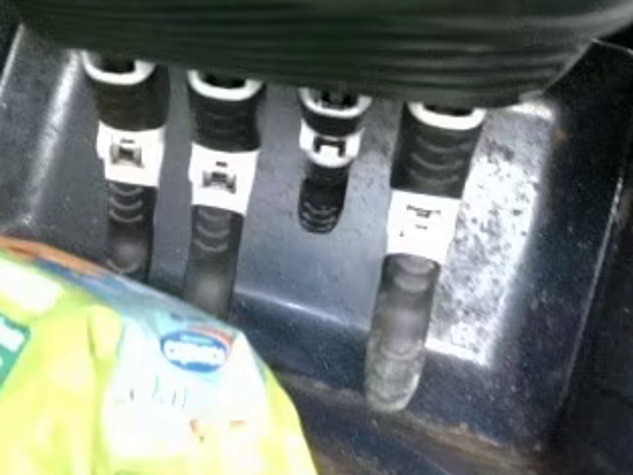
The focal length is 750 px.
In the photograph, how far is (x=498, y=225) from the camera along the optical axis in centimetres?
36.0

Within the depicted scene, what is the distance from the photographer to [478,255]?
0.361m

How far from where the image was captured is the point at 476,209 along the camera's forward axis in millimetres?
362

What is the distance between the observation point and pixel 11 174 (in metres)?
0.367

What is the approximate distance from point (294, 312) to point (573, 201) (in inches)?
5.63

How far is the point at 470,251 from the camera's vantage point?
0.362 meters

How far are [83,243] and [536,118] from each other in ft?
0.756

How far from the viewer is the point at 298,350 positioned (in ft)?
1.167

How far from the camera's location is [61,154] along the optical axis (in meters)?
0.378

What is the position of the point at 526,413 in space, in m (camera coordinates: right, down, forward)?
(0.100, 0.083, 0.343)

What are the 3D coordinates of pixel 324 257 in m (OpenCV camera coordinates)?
(0.004, 0.010, 0.358)

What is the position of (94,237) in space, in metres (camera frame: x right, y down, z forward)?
(-0.110, 0.000, 0.363)

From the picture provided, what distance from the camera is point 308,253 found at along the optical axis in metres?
0.359

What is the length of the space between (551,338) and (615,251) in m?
0.054

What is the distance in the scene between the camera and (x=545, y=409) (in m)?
0.338
